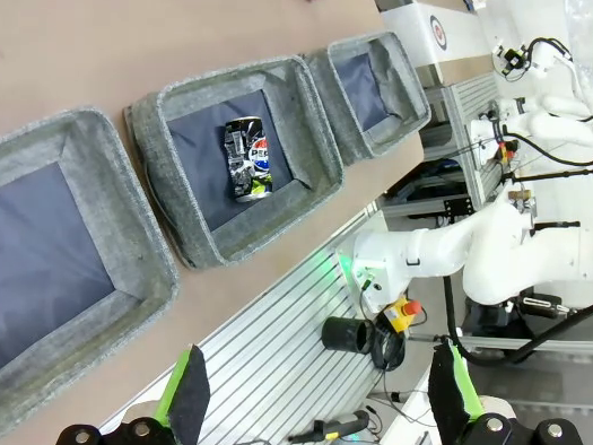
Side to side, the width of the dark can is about 56 mm.
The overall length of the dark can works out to 111 mm.
